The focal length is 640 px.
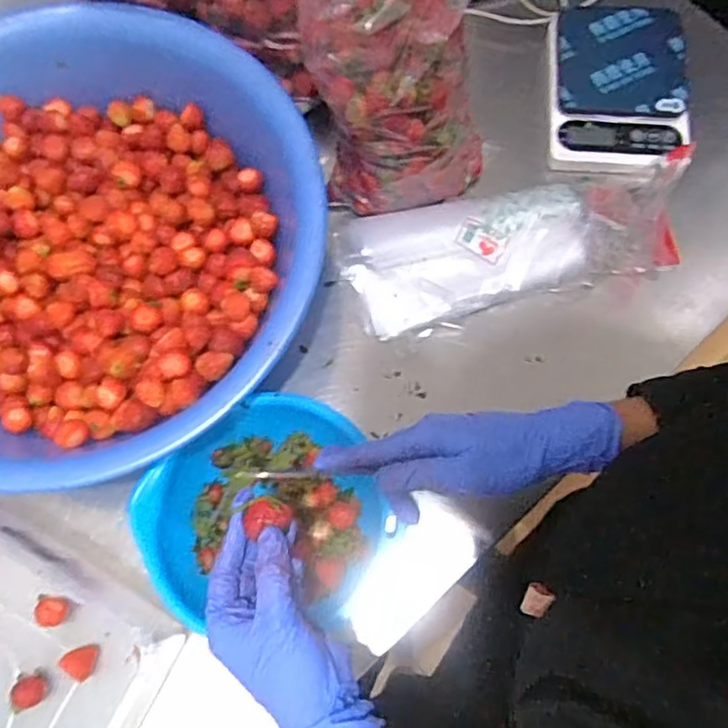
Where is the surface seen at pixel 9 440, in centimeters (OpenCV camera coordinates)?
(-29.3, 6.4, 53.4)

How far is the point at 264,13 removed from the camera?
0.565 m

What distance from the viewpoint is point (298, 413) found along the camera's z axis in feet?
1.725

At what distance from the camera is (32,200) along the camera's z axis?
0.582 m

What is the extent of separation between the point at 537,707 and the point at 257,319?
34.8 cm

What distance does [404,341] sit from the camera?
23.79 inches

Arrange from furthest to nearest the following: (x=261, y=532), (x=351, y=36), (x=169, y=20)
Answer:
(x=169, y=20), (x=351, y=36), (x=261, y=532)

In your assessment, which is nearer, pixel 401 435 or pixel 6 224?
pixel 401 435

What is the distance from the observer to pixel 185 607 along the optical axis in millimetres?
480

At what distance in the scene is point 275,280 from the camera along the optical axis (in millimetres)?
547

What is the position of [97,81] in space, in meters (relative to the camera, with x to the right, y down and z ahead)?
(-0.249, -0.264, 0.602)

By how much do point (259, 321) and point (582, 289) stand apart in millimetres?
308

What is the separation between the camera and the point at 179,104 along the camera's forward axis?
60.7 cm

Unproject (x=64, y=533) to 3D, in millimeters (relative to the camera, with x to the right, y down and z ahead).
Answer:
(-277, 156, 595)

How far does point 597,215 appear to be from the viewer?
1.983 feet

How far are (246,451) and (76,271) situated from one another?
213mm

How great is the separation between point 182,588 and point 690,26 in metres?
0.752

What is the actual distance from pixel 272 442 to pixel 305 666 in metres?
0.239

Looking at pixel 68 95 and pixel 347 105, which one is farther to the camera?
pixel 68 95

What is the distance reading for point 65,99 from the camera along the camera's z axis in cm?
61.4

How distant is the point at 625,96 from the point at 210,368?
496 millimetres

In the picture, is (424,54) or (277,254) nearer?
(424,54)

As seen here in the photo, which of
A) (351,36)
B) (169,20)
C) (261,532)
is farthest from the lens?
(169,20)
